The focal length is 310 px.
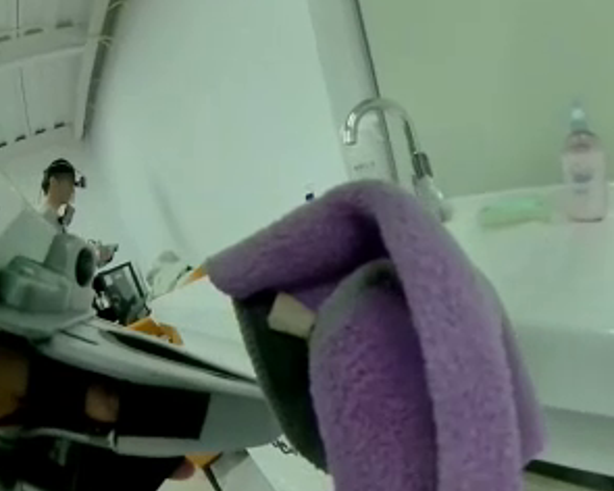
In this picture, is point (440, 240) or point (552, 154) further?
point (552, 154)

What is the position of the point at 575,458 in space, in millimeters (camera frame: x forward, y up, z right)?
(125, -141, 175)

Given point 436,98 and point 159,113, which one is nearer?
point 436,98

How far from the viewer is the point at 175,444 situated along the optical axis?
0.104m

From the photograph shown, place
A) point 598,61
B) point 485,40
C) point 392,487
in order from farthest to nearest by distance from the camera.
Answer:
point 485,40 → point 598,61 → point 392,487

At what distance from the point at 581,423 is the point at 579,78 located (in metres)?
0.732

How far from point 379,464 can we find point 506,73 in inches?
33.05

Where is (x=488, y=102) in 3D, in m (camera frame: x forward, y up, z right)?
(0.670, 0.368, 0.400)

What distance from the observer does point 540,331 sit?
0.349 feet

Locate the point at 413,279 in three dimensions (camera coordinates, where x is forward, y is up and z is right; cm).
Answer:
(6.4, -0.7, 2.2)

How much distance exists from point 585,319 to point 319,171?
0.827 meters

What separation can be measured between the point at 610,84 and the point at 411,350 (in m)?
0.790

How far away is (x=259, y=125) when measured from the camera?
3.372ft

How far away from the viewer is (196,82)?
126.2 cm

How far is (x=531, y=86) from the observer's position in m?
0.582

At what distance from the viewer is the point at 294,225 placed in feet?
0.335

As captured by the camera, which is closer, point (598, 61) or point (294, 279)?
point (294, 279)

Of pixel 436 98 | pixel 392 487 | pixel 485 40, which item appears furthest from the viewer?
pixel 436 98

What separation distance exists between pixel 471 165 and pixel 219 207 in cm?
99.7

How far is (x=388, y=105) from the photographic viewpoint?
565mm

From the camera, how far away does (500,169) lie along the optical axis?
68.4 centimetres

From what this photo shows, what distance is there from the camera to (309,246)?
99mm

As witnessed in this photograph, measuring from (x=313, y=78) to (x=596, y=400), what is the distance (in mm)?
892
